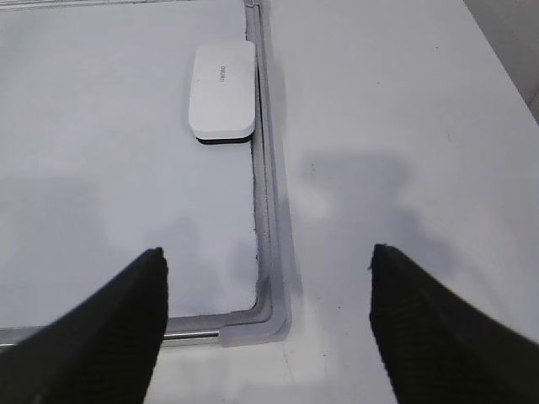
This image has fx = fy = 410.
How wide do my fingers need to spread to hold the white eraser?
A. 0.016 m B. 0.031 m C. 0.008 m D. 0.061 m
D
